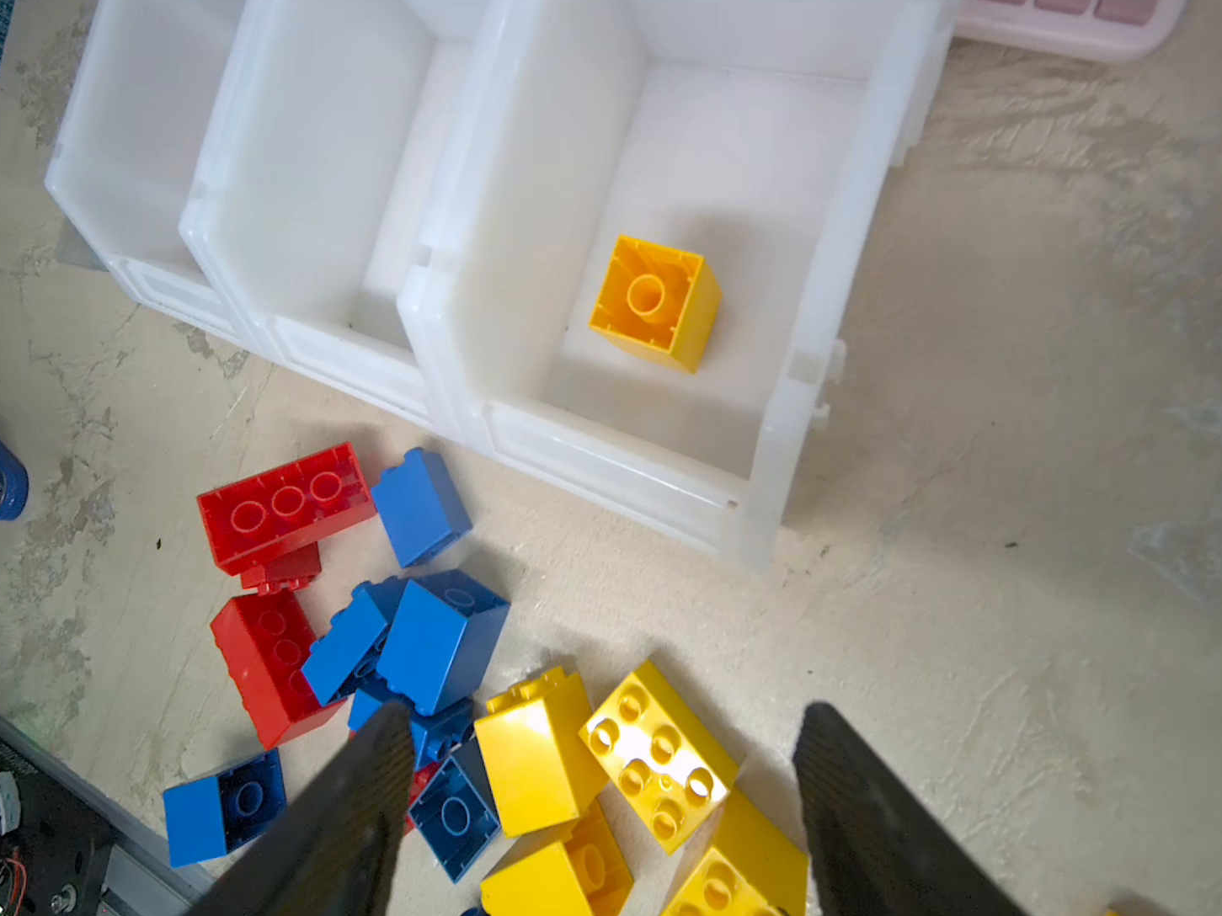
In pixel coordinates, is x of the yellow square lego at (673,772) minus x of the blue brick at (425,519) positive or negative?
Positive

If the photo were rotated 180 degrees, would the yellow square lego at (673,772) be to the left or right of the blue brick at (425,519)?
Left

